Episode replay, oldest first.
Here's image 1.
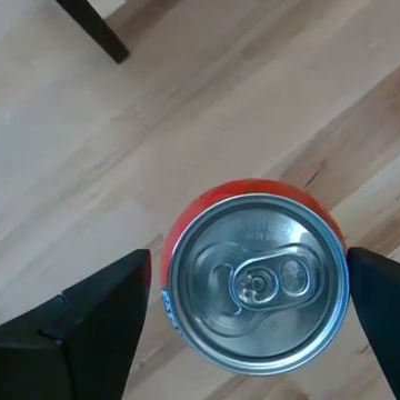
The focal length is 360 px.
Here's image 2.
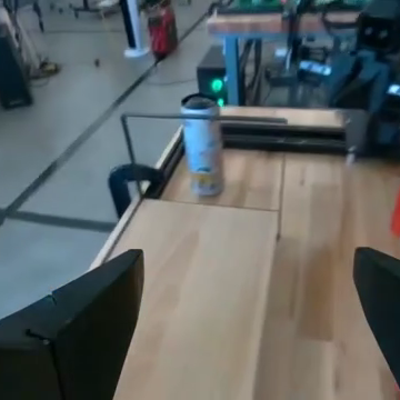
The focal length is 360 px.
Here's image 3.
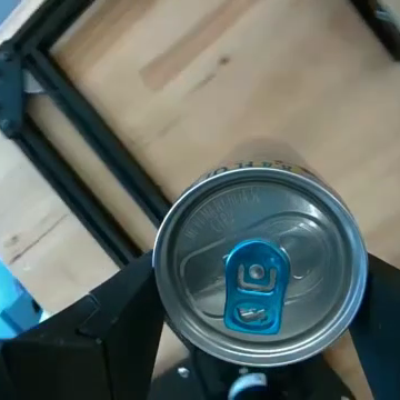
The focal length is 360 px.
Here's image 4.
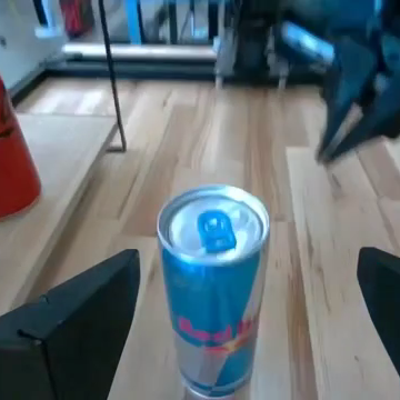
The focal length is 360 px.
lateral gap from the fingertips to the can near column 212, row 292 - Left 0.013 meters.
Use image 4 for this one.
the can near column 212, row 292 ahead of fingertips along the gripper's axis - 0.038 meters.
